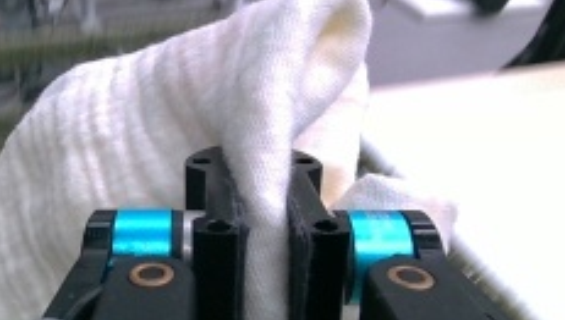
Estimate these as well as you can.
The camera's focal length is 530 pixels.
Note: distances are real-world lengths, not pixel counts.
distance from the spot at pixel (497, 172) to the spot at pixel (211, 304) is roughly 17.0 inches
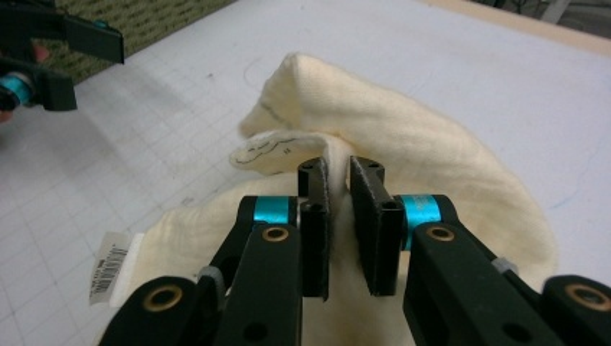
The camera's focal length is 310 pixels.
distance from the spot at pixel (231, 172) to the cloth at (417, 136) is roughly 5.2 inches
